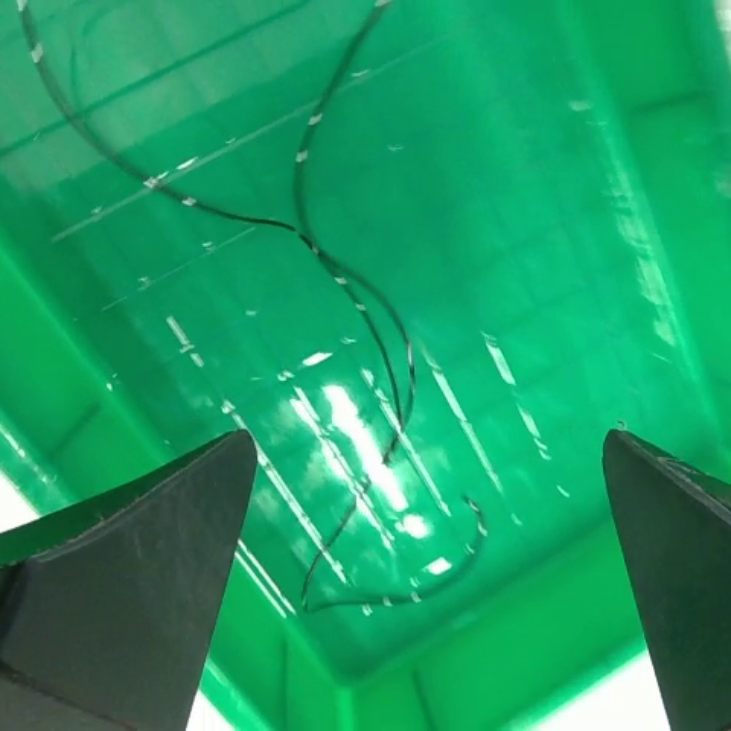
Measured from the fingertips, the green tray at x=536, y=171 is 138mm away.
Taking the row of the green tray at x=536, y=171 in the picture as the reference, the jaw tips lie below it.
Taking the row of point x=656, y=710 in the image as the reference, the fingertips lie above it.
